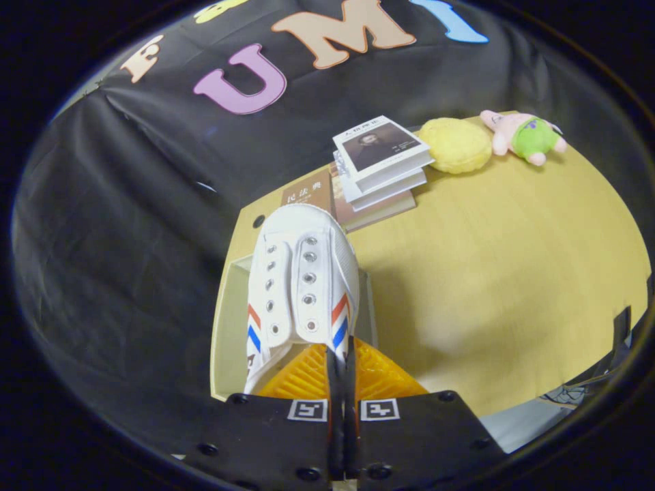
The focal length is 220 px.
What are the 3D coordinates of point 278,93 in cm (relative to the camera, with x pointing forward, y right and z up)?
(60.5, -18.8, 62.0)

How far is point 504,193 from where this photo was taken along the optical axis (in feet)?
1.121

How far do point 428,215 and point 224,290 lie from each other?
0.418 metres

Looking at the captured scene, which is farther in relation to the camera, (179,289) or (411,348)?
(179,289)

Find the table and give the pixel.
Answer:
(502,273)

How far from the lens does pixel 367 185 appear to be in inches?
16.60

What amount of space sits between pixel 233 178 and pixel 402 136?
78.4cm

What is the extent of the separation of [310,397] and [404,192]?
0.439 m

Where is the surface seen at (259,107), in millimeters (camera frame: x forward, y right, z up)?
(653, -262, 589)

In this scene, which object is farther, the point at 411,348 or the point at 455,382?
the point at 411,348

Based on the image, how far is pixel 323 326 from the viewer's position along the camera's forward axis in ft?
0.427

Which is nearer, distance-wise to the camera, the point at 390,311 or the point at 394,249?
the point at 390,311

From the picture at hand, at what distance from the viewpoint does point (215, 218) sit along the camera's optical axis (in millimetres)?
970

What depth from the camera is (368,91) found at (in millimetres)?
580

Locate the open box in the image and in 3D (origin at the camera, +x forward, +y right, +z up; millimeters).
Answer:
(226,320), at (323, -169, -139)

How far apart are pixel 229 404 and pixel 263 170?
99.2 centimetres

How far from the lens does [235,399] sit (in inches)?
2.53

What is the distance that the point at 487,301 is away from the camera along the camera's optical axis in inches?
10.84

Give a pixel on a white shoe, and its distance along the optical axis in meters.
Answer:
(301, 286), 0.144 meters

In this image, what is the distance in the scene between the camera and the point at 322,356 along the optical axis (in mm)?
116
